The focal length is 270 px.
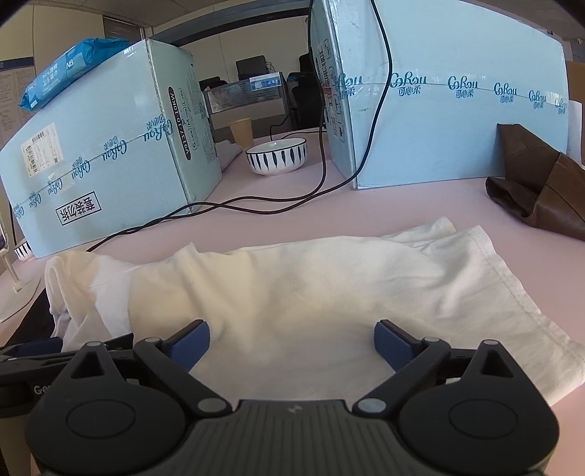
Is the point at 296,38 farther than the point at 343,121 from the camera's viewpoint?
Yes

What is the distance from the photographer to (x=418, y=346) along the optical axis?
91mm

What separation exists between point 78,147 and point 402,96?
48.8cm

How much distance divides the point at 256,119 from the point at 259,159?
1926mm

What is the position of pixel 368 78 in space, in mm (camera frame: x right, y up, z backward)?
(90, 216, -266)

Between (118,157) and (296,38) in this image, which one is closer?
(118,157)

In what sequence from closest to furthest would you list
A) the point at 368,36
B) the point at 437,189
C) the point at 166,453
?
the point at 166,453 < the point at 368,36 < the point at 437,189

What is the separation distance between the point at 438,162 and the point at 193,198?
1.184 ft

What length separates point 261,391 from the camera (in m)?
0.130

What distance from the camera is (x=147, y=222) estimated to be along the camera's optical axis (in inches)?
15.26

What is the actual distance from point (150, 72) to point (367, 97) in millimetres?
286

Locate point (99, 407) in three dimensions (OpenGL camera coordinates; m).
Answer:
(-0.046, -0.035, -0.046)

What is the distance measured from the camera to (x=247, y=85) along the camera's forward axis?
1.934 meters

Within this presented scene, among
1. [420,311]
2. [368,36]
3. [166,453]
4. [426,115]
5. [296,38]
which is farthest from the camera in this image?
[296,38]

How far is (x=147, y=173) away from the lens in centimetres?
35.0

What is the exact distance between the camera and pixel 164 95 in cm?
29.6

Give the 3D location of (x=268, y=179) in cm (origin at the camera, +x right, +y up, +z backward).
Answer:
(-4.2, 13.6, -45.5)

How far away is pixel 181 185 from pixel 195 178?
0.127 ft

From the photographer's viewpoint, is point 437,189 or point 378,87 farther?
point 437,189

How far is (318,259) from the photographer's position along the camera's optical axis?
0.184m

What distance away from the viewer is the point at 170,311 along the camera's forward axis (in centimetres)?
15.8

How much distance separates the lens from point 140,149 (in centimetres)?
32.9

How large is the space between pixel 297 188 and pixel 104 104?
0.329 metres
